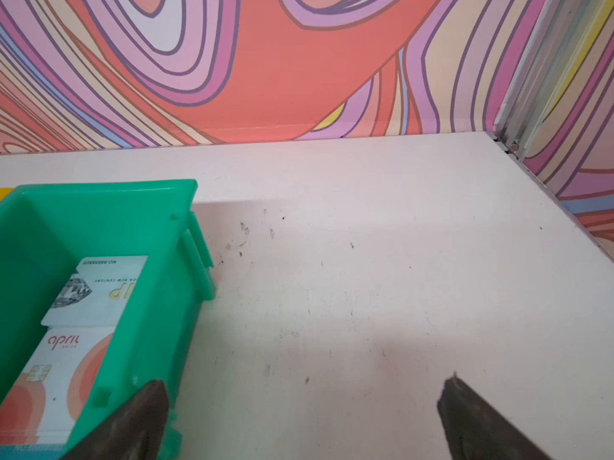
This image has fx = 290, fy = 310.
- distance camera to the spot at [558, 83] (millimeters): 349
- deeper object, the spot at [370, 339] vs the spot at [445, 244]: spot at [445, 244]
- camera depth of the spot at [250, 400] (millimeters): 169
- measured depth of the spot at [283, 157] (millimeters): 357
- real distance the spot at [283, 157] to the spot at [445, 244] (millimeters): 208
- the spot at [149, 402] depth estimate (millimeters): 84
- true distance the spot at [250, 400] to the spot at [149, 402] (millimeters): 98
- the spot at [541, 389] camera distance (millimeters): 170
